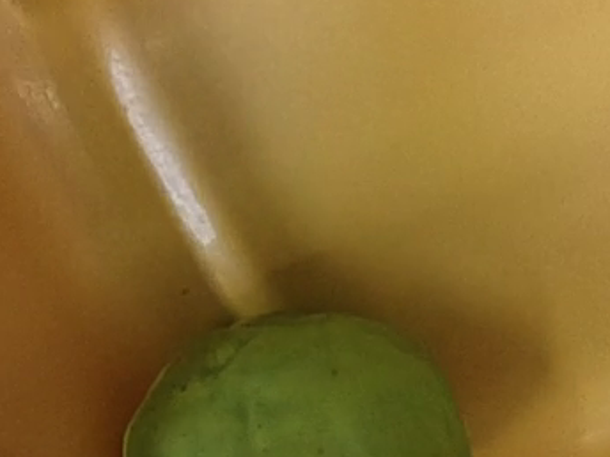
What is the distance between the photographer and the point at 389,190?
0.395 ft

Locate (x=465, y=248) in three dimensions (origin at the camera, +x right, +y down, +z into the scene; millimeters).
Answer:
(33, 4, 123)

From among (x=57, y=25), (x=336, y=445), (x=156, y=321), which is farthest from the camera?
(x=156, y=321)

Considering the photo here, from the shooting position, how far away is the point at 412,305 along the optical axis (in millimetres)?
131

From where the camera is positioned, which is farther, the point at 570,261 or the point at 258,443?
the point at 570,261

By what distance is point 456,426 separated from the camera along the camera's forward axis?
10.8cm

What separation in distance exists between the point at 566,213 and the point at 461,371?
0.04 metres

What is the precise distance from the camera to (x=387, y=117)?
114 millimetres

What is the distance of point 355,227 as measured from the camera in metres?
0.12

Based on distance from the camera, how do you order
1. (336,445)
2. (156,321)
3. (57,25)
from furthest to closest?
1. (156,321)
2. (57,25)
3. (336,445)

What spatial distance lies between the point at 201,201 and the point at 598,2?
0.09 metres

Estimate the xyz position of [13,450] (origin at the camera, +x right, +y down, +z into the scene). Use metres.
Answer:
(-0.056, 0.043, 0.103)

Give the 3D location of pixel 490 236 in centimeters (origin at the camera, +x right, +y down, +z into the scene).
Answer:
(3.8, 0.2, 12.1)

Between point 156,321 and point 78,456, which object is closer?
point 78,456

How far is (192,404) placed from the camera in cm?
9.8

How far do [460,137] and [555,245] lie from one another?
0.103ft

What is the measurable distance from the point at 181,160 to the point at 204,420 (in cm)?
5.4

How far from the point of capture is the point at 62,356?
121 mm

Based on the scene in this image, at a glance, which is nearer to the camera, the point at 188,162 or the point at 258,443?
the point at 258,443

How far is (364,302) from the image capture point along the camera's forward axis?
132 mm

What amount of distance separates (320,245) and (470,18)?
55mm

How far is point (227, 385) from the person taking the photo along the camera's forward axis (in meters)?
0.10
